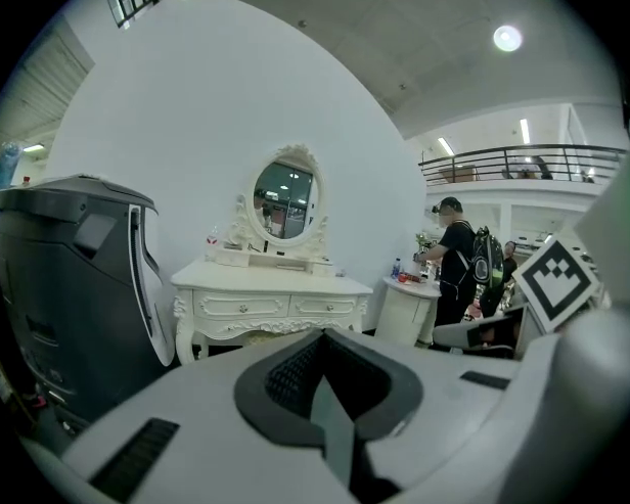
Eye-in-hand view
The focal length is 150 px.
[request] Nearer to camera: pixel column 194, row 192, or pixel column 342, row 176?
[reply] pixel column 194, row 192
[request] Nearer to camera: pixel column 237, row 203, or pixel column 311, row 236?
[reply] pixel column 237, row 203
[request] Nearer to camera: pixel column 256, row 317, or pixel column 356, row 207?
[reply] pixel column 256, row 317
